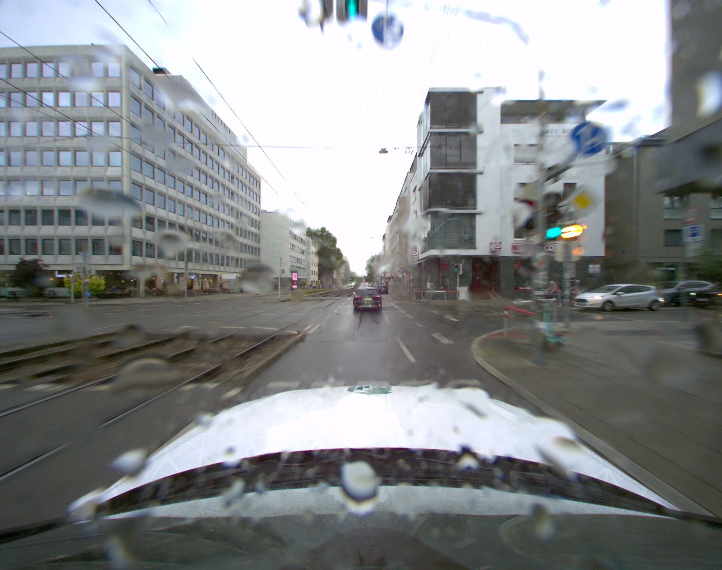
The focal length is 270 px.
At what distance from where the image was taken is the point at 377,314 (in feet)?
50.3

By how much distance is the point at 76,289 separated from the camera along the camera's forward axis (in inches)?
1065

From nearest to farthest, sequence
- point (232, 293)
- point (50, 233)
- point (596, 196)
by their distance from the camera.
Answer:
point (596, 196) < point (50, 233) < point (232, 293)

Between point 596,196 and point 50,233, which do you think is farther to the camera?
point 50,233

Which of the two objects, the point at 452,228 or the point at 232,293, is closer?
the point at 452,228

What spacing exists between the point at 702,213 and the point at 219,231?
5629cm

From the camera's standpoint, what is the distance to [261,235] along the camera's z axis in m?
69.0

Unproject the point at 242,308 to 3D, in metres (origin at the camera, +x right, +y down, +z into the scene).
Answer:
(-8.78, 1.77, 19.20)

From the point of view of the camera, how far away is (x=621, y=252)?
24.5 metres

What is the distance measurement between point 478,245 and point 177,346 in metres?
21.1

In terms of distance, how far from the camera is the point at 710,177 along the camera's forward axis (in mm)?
5335

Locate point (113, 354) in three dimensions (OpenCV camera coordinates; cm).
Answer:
(-659, 184, 706)

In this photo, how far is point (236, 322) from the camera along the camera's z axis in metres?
11.8

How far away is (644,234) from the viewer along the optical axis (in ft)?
74.5

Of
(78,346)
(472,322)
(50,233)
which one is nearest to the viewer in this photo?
(78,346)

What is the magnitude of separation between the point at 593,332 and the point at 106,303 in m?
37.2

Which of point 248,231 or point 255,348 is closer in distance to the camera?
point 255,348

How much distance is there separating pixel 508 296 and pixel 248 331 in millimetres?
21101

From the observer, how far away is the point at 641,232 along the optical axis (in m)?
22.7

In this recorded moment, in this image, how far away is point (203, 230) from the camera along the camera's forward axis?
4477 centimetres

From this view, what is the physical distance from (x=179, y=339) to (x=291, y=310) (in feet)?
28.3

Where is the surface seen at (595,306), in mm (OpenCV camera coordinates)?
(12283, 1210, 14476)

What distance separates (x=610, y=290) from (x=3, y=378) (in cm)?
2315
